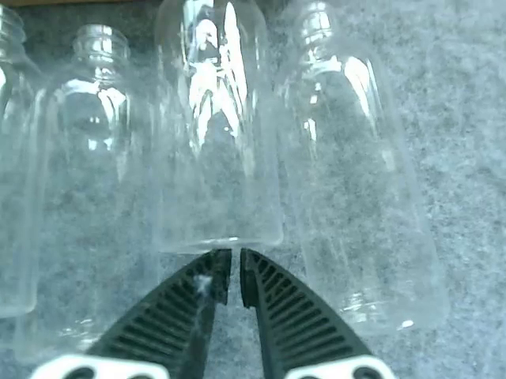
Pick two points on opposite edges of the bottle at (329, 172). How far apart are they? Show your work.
Actual size ≈ 5.0 cm
Edges: (289, 184), (405, 151)
Apparent size = √((405 − 289)² + (184 − 151)²) = 121 px
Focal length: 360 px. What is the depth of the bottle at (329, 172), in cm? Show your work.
Distance = focal length × actual size / apparent size = 360 × 5.0 / 121 = 14.9 cm
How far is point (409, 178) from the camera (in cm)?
14.5
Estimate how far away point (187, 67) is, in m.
0.151
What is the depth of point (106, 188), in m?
0.143
